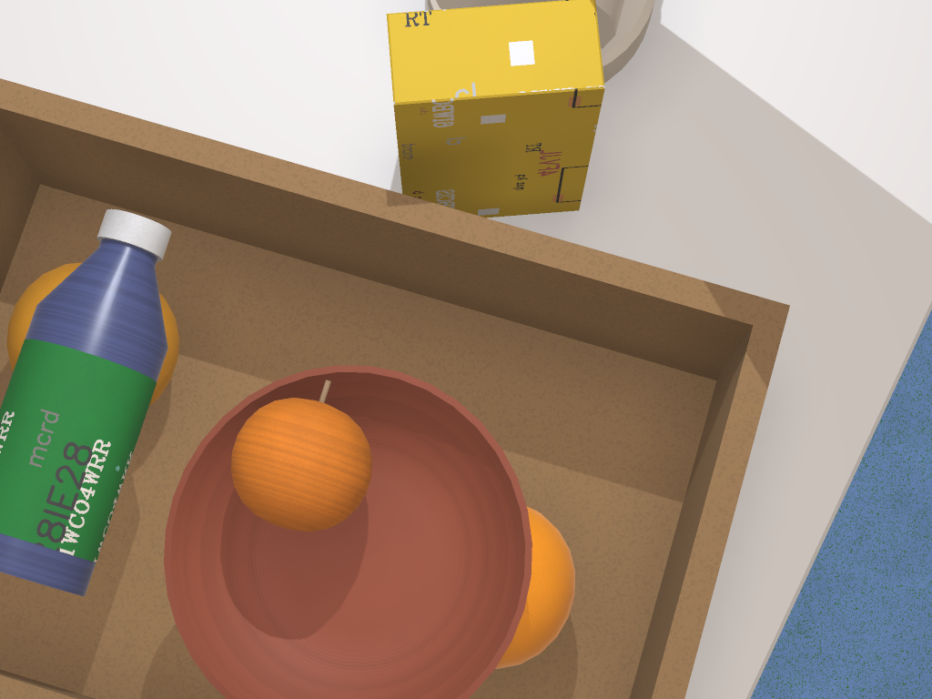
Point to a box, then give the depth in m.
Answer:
(497, 105), 0.780 m

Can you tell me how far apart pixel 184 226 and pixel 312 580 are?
21.2 cm

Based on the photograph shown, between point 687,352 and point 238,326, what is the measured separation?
0.729ft

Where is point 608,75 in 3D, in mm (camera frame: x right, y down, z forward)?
(72, -139, 943)

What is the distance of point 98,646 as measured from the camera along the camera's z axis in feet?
2.912

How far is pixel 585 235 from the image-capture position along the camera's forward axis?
937mm

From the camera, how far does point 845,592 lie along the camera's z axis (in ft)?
5.543

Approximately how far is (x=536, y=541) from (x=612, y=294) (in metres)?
0.115

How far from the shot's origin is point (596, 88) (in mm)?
771

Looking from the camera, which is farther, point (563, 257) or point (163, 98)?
point (163, 98)

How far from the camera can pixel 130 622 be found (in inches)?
35.04

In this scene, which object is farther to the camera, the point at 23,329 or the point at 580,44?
the point at 23,329

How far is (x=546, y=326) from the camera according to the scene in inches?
35.93

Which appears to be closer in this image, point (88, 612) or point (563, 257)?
point (563, 257)

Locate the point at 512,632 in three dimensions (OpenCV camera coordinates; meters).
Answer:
(0.020, 0.118, 0.775)

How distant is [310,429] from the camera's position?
77.1 cm

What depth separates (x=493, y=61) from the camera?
77.3 centimetres

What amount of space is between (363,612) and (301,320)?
0.172m
